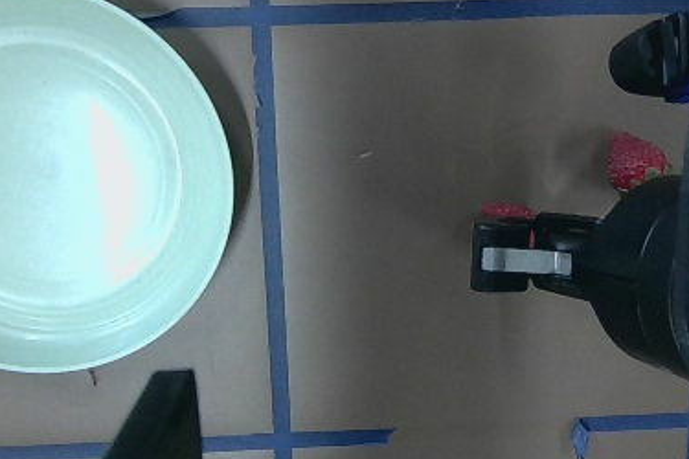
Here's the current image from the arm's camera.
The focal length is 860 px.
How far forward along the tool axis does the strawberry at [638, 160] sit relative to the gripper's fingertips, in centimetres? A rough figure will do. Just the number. 28
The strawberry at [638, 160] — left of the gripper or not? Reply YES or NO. NO.
